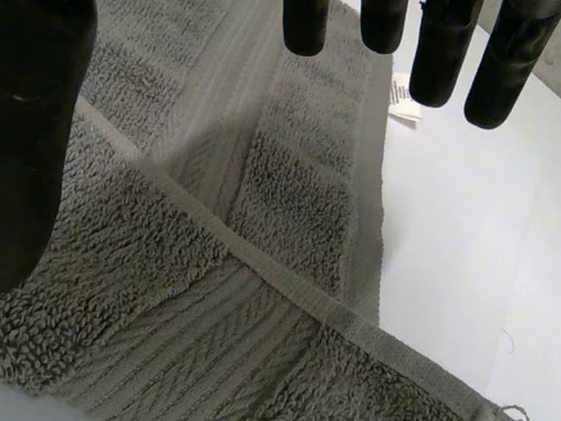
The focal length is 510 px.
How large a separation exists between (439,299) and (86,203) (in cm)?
16.2

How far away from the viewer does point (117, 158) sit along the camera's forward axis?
0.600 ft

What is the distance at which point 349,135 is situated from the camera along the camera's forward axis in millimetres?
276

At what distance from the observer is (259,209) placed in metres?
0.211

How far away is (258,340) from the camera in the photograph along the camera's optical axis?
0.169 metres

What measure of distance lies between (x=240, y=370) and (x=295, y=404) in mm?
21

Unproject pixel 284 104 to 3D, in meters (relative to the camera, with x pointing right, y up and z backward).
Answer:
(0.002, 0.054, -0.261)

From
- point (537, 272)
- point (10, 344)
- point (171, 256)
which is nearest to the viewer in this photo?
point (10, 344)

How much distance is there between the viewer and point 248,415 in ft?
0.503

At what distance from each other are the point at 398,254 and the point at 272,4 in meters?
0.172

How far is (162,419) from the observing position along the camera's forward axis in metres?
0.141

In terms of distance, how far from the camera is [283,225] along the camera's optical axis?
214 millimetres

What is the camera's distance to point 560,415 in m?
0.238

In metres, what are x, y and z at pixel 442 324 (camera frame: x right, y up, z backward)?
(0.074, -0.052, -0.229)

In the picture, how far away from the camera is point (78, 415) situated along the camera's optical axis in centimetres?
13.1

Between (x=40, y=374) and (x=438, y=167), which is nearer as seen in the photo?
(x=40, y=374)

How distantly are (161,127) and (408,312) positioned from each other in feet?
0.434

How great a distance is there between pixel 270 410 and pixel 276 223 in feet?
0.261

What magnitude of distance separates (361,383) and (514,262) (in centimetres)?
15.9

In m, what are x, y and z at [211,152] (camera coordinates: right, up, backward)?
(-0.029, 0.025, -0.215)

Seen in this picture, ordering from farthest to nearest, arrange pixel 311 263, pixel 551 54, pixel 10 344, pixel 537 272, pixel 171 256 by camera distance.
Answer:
pixel 551 54, pixel 537 272, pixel 311 263, pixel 171 256, pixel 10 344

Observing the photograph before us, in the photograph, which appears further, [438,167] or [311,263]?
[438,167]

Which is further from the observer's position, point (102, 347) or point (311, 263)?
point (311, 263)
